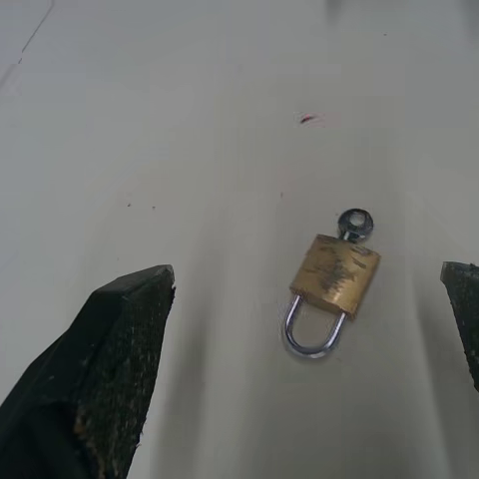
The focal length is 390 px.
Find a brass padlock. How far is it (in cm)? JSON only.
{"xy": [338, 268], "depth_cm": 12.8}
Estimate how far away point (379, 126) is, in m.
0.161
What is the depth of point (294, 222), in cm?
14.9
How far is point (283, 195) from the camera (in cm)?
15.6
